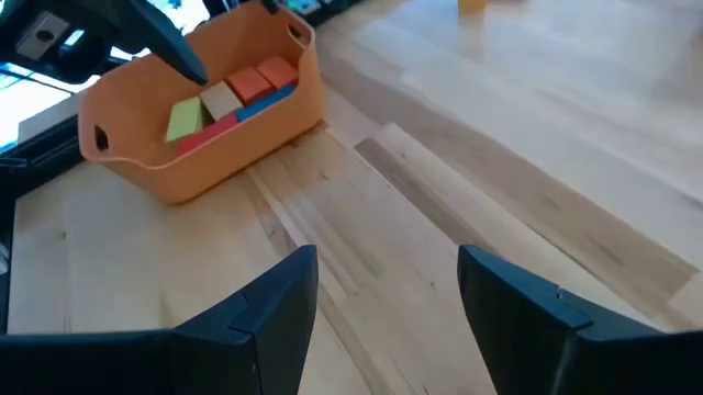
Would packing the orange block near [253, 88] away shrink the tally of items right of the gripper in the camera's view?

no

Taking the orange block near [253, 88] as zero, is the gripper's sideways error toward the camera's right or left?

right

